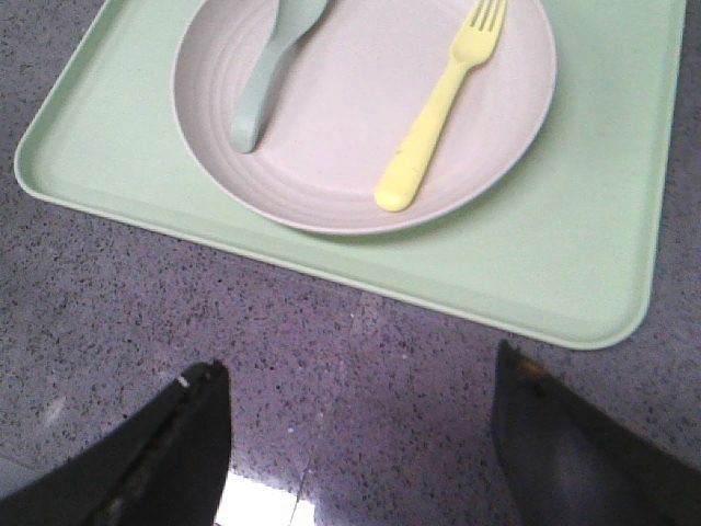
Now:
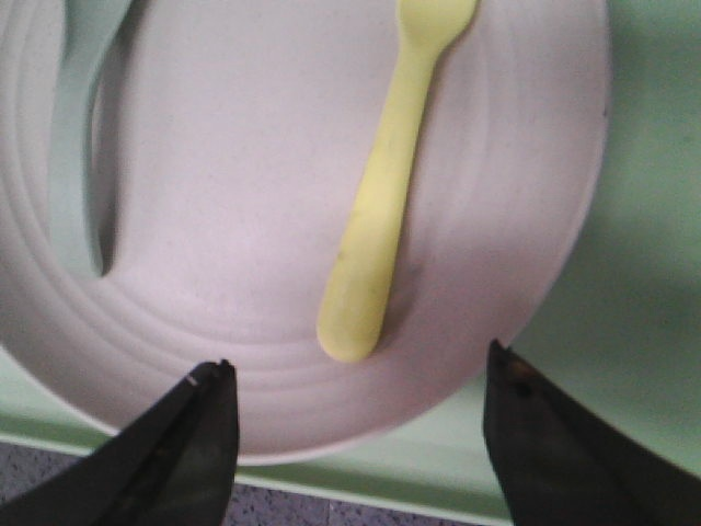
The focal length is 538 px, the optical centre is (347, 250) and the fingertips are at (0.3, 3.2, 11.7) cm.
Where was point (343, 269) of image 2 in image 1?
[398, 158]
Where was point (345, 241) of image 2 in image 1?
[402, 145]
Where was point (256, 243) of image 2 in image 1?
[345, 147]
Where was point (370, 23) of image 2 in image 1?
[434, 56]
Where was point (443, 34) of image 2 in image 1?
[473, 60]
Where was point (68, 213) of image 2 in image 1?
[248, 114]
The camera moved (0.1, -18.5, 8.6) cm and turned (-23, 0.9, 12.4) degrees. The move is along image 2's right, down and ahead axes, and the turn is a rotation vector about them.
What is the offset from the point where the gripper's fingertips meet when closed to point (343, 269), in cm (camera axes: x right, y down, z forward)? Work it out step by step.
Same point in image 1: (398, 158)
Lens distortion: small
Without the rotation = (398, 158) rotated by (23, -0.9, -12.4) degrees = (347, -104)
Shift in y = -104 − 269 = -373 px
Pixels from centre = -104 − 250 = -354 px
Depth = (focal length × move down − pixels from centre × move ahead) ÷ shift = (538 × (-18.5) − (-354) × 8.6) ÷ (-373) = (-9953 − (-3044.4)) ÷ (-373) = -6908.6 ÷ (-373) = 18.5 cm
Right of the camera = (x − centre x) × depth ÷ focal length = (343 − 347) × 18.5 ÷ 538 = -0.1 cm
Down from the camera = (y − centre y) × depth ÷ focal length = (269 − 250) × 18.5 ÷ 538 = 0.7 cm
Offset = (right, down, depth) − fingertips = (-0.1, 0.7, 18.5) − (0.3, 3.2, 11.7) = (-0.4, -2.5, 6.8) cm
Is that point where the fingertips would close? no
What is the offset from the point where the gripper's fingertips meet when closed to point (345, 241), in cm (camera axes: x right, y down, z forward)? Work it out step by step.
Same point in image 1: (402, 145)
Lens distortion: small
Without the rotation = (402, 145) rotated by (23, -0.9, -12.4) degrees = (348, -122)
Shift in y = -122 − 241 = -363 px
Pixels from centre = -122 − 250 = -372 px
Depth = (focal length × move down − pixels from centre × move ahead) ÷ shift = (538 × (-18.5) − (-372) × 8.6) ÷ (-363) = (-9953 − (-3199.2)) ÷ (-363) = -6753.8 ÷ (-363) = 18.6 cm
Right of the camera = (x − centre x) × depth ÷ focal length = (345 − 347) × 18.6 ÷ 538 = -0.1 cm
Down from the camera = (y − centre y) × depth ÷ focal length = (241 − 250) × 18.6 ÷ 538 = -0.3 cm
Offset = (right, down, depth) − fingertips = (-0.1, -0.3, 18.6) − (0.3, 3.2, 11.7) = (-0.4, -3.5, 6.9) cm
Is that point where the fingertips would close? no
